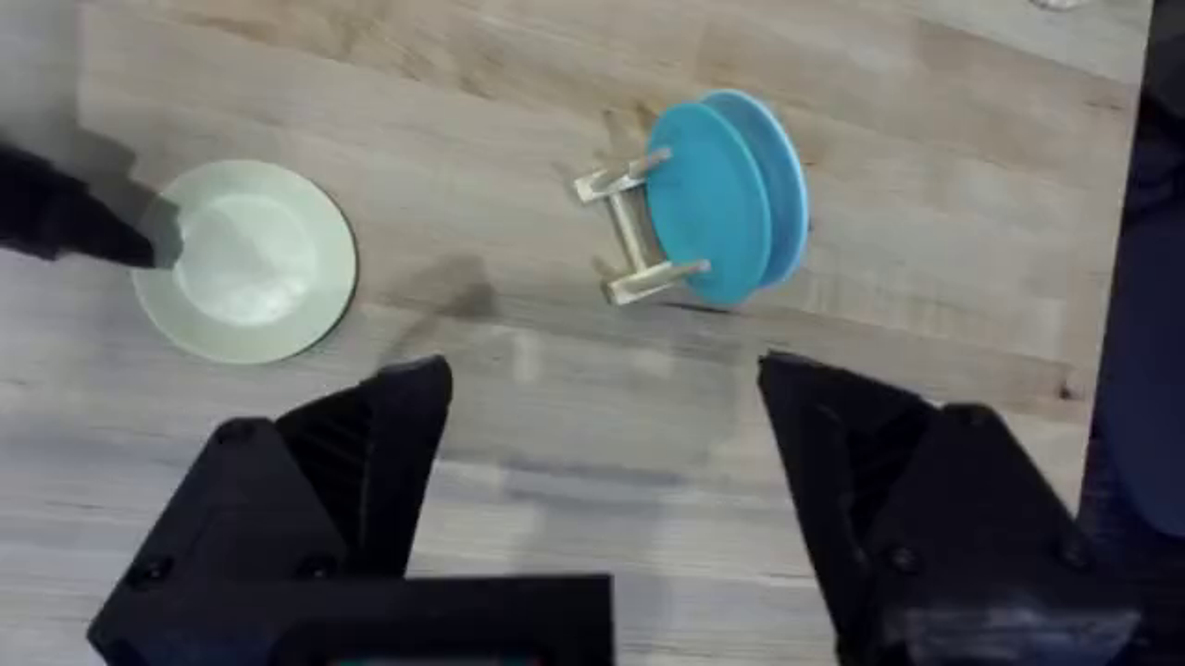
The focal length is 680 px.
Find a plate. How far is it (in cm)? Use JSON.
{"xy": [249, 259], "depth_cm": 38.1}
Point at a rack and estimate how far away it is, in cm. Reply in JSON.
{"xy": [630, 234], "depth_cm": 43.1}
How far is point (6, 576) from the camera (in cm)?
35.9
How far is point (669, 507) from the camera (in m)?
0.45
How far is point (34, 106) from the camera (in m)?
0.36
